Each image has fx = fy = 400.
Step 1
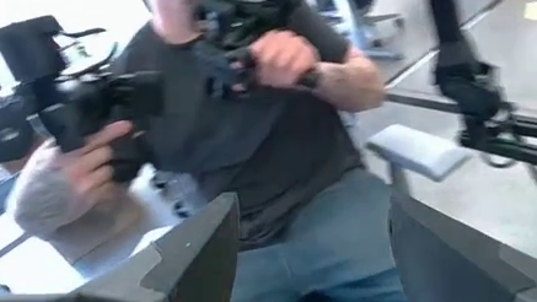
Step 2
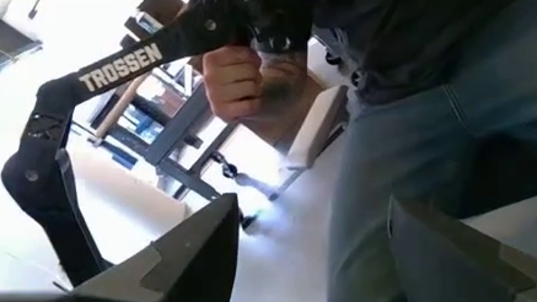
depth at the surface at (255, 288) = 2.33 meters
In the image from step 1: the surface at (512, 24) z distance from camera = 2.56 meters
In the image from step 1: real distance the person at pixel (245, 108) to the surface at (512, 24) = 2.56 meters
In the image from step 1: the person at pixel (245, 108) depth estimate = 0.77 meters
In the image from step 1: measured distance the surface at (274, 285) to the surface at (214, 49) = 0.42 meters
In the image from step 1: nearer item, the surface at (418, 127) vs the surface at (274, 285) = the surface at (274, 285)
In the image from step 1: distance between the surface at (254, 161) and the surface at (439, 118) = 1.63 meters
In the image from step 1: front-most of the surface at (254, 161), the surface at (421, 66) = the surface at (254, 161)
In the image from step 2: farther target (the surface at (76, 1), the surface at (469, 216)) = the surface at (76, 1)
